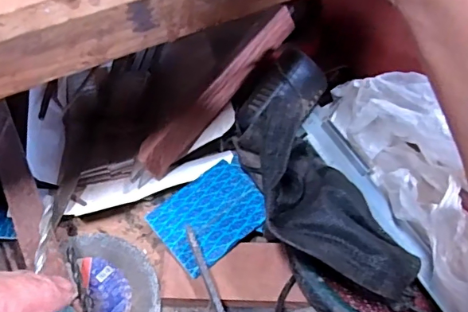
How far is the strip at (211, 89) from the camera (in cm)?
36.4
